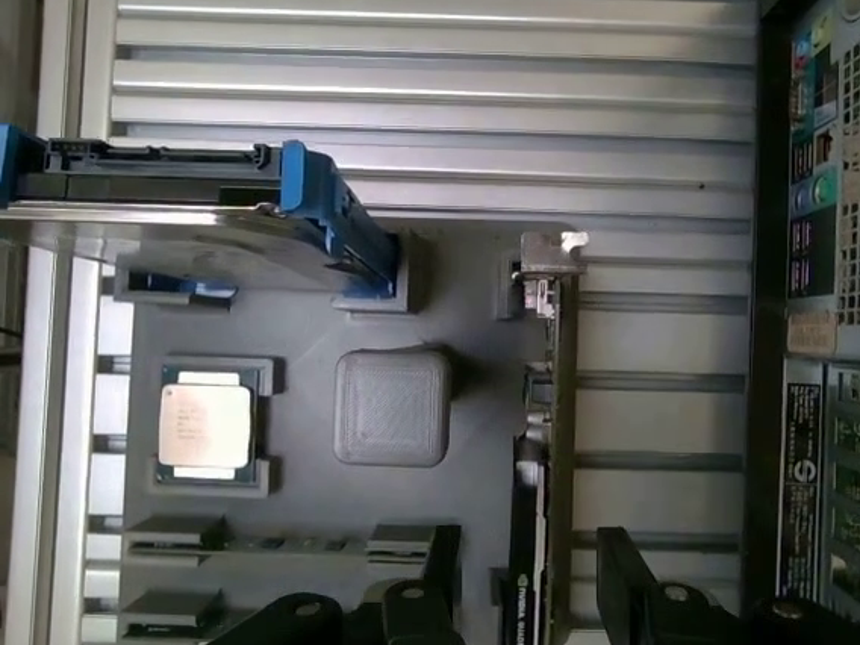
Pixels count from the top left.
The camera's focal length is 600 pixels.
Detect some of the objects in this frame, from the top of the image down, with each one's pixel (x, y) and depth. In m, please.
- gray plastic block: [411, 282], 0.262 m
- gray plastic block: [126, 288], 0.253 m
- gray plastic block: [271, 371], 0.278 m
- gray plastic block: [392, 408], 0.150 m
- computer processor: [211, 426], 0.273 m
- gray plastic block: [264, 483], 0.276 m
- gray plastic block: [159, 539], 0.263 m
- gray plastic block: [389, 542], 0.266 m
- gray plastic block: [155, 607], 0.267 m

